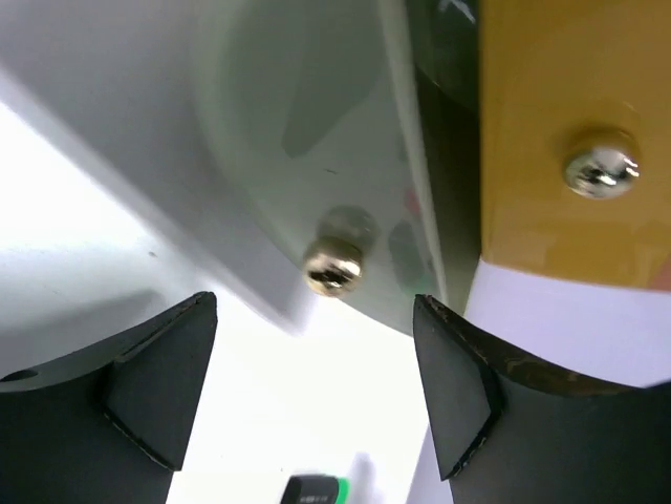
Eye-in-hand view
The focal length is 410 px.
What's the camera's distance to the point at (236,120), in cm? Estimated at 11.2 centimetres.
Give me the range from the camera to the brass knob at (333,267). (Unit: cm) I'd estimate 14.5 centimetres.
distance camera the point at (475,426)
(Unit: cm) About 8.5 centimetres from the camera.
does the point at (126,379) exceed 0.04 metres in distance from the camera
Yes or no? Yes
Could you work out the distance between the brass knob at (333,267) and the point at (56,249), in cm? It's about 8.7 centimetres.
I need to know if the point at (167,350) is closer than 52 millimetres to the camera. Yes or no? No
